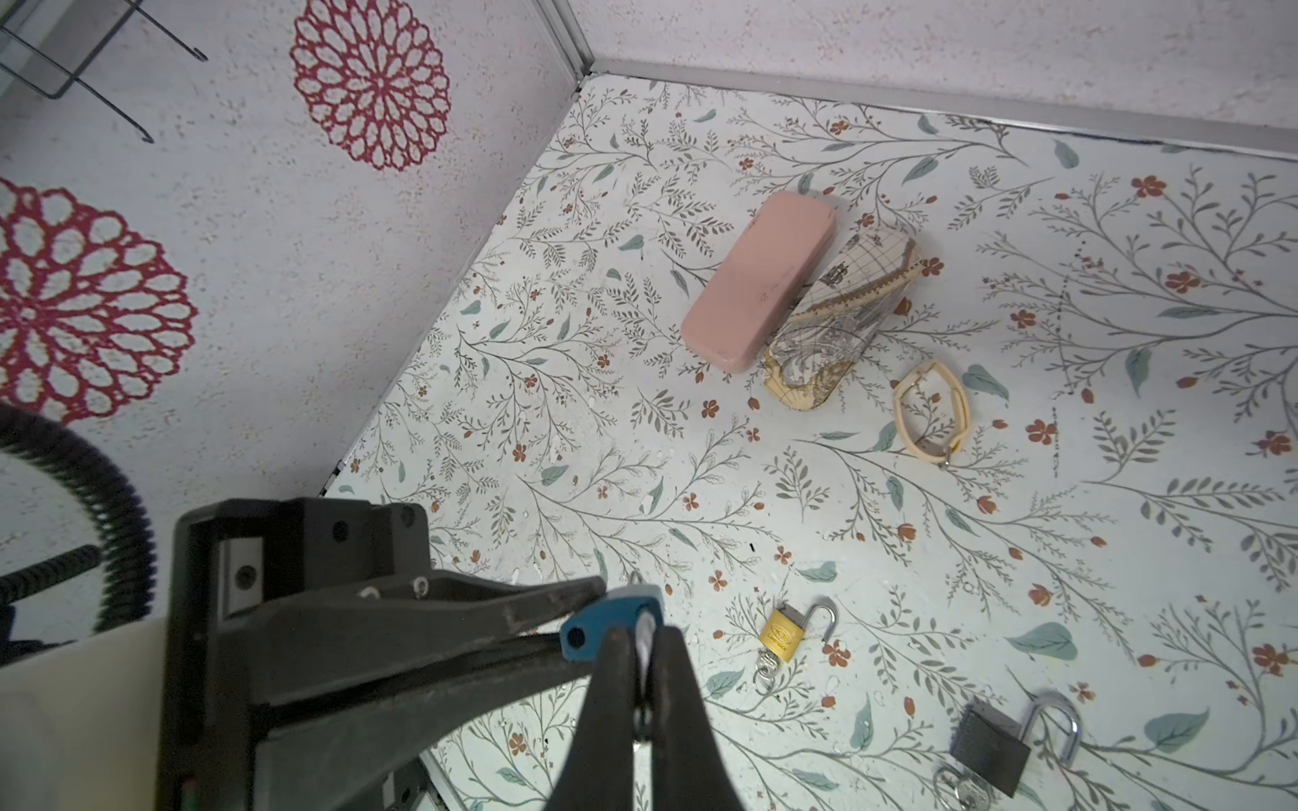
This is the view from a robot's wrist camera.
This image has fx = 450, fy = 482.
<question>Suppose the blue padlock at (615, 612) and the brass padlock at (786, 626) traded spots. Would the blue padlock at (615, 612) then be nearer the camera than the brass padlock at (786, 626)?</question>
<answer>no</answer>
<question>Sweeping across the image from its left edge, which of the patterned pouch or the blue padlock at (615, 612) would the gripper draw level with first?</question>
<answer>the blue padlock</answer>
<question>Suppose a sound pulse were emitted from the camera. Which would it hit sooner, the blue padlock at (615, 612) or the brass padlock at (786, 626)?</question>
<answer>the blue padlock</answer>
<question>From the camera's angle, does the blue padlock at (615, 612) head right if it's pushed at the patterned pouch?</question>
<answer>yes</answer>
<question>If a loop walks image rows from top to bottom, which of the blue padlock at (615, 612) or the patterned pouch does it hit last?</question>
<answer>the blue padlock</answer>
